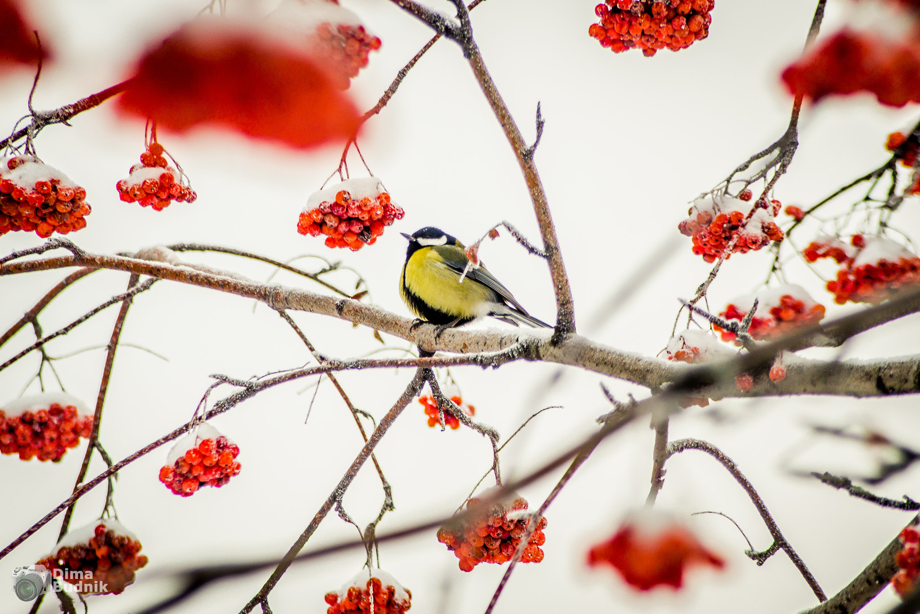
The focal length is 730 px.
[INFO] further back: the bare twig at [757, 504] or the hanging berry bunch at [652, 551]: The bare twig
